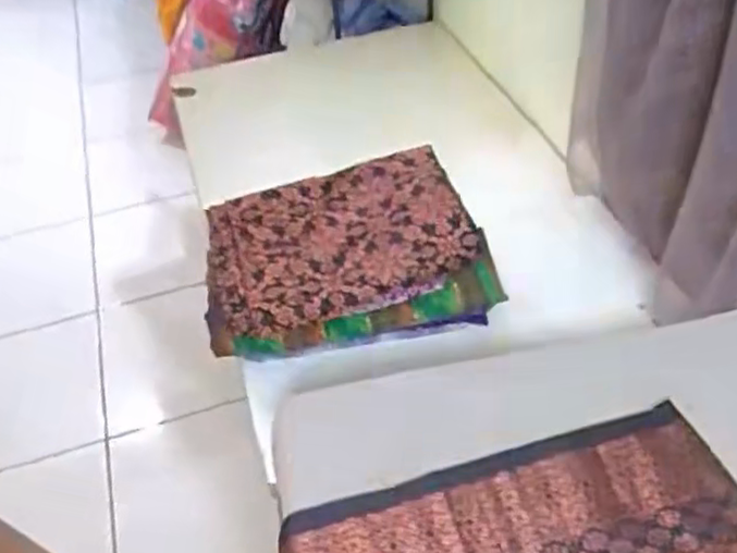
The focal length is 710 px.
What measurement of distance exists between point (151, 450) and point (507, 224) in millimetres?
1256

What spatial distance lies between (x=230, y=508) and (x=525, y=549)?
1.56 meters

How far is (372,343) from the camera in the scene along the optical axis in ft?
2.57

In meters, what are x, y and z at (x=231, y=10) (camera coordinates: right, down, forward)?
(-0.422, -0.822, 2.213)

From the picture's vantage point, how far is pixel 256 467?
73.66 inches

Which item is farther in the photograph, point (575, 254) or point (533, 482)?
point (575, 254)

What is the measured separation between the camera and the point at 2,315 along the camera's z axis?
2098 mm

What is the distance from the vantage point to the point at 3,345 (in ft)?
6.64

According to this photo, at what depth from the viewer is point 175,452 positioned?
6.272 ft

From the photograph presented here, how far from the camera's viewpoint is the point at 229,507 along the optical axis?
6.242 feet

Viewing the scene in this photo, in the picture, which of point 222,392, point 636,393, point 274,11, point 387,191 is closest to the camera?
point 636,393

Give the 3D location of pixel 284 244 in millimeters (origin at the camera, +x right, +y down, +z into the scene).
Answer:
(-85, -32, 724)

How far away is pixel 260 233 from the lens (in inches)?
29.16

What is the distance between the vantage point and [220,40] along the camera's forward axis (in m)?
2.36

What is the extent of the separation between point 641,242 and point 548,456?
1.566ft

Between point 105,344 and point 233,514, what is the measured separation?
585 mm

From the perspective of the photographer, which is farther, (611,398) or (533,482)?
(611,398)

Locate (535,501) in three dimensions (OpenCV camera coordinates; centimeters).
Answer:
(11.8, 16.0, 50.1)

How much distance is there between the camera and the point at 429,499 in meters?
0.51

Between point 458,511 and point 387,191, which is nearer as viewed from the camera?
point 458,511

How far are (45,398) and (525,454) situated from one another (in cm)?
177.6

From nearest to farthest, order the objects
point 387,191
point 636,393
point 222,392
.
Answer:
point 636,393, point 387,191, point 222,392

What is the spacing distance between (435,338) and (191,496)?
53.72 inches
